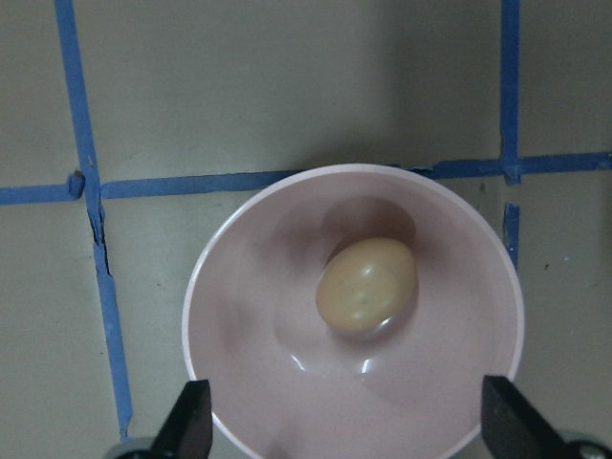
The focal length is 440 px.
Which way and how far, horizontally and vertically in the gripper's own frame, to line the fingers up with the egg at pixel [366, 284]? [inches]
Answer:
right by 0.6 / up by 1.0
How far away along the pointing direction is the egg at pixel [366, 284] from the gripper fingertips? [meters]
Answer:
0.060
